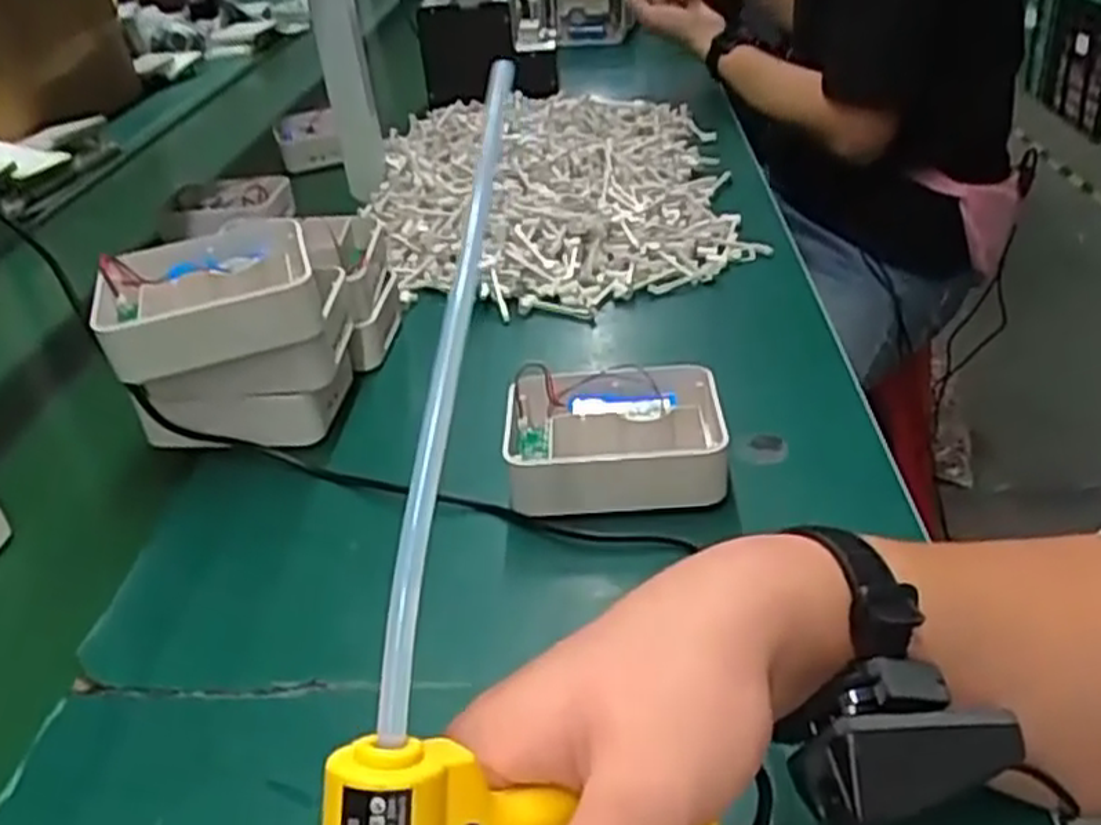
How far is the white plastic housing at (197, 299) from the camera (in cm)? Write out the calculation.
Edges: (91, 326), (312, 269)
True size ≈ 14.2 cm
Apparent size = √((312 - 91)² + (326 - 269)²) = 228 px
Focal length ≈ 930 px
Distance = focal length · true size / apparent size = 930 · 14.2 / 228 = 57.9 cm
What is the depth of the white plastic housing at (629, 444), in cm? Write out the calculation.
Edges: (502, 440), (729, 440)
True size ≈ 13.8 cm
Apparent size = 729 - 502 = 227 px
Distance = focal length · true size / apparent size = 930 · 13.8 / 227 = 56.5 cm
